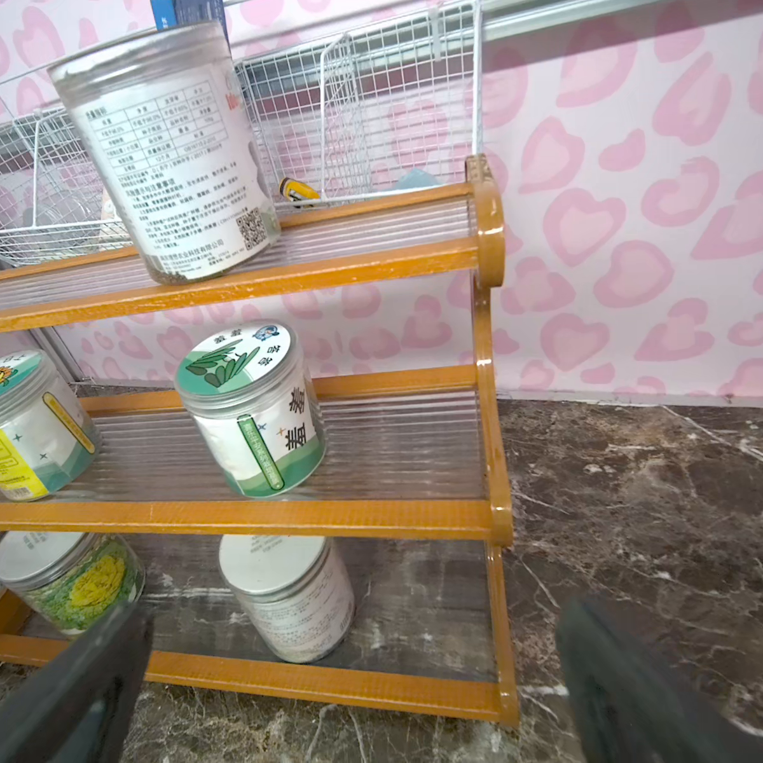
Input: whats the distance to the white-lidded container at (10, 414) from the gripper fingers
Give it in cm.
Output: 33
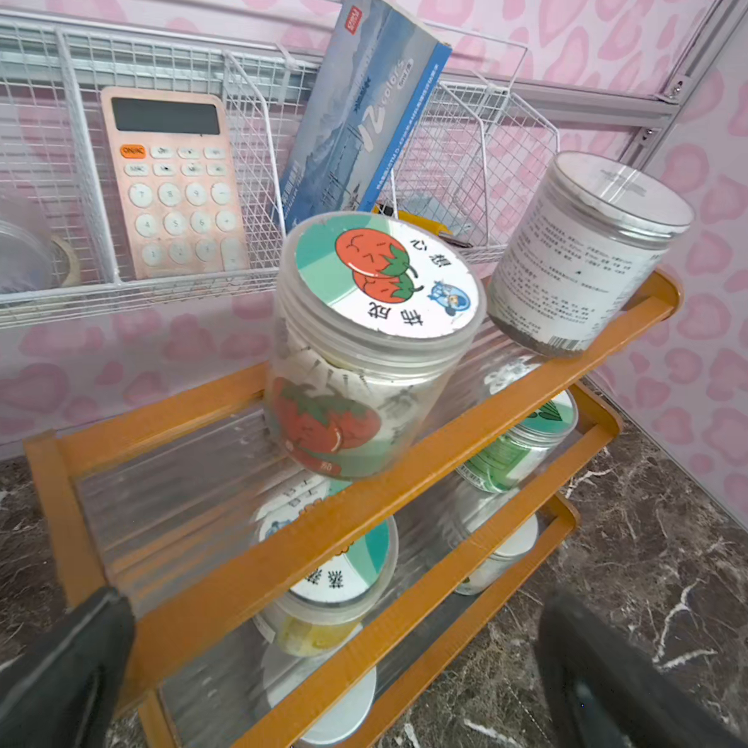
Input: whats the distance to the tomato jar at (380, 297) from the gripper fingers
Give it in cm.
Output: 10
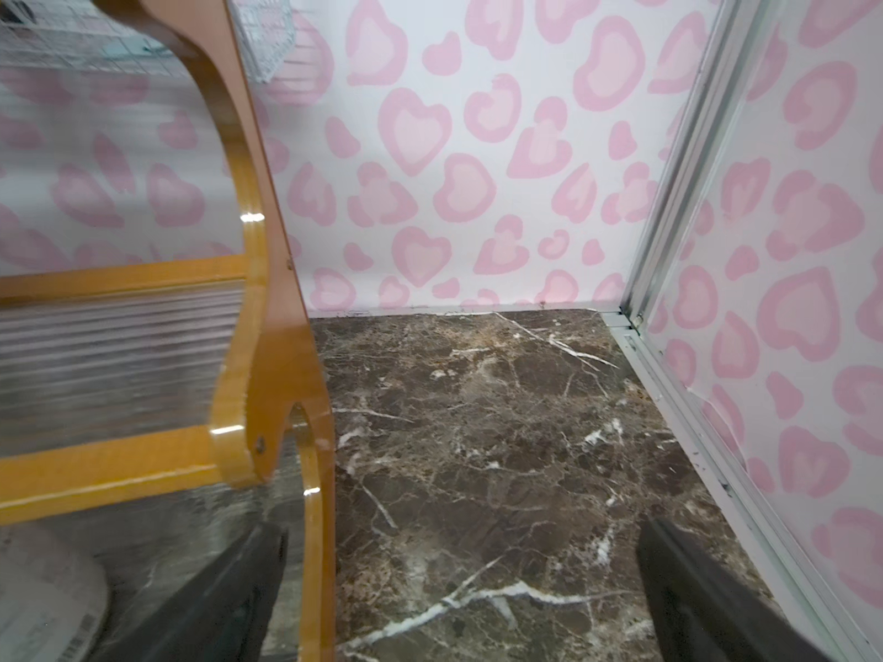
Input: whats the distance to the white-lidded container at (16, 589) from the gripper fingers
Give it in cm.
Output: 22
